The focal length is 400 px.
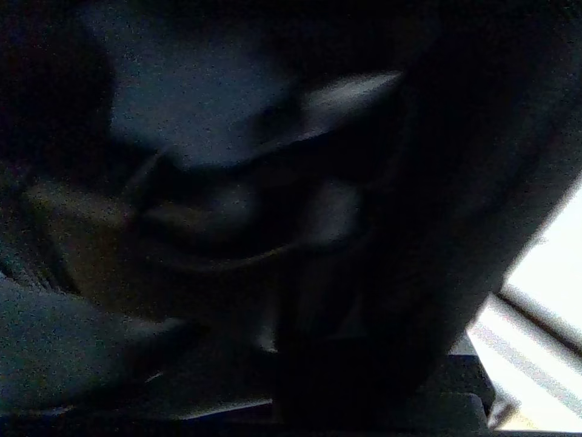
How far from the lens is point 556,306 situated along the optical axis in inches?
18.31

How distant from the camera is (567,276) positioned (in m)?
0.466

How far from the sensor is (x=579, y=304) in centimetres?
45.2

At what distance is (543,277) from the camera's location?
48.1cm

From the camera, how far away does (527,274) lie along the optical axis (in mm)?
498

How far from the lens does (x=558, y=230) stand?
19.22 inches
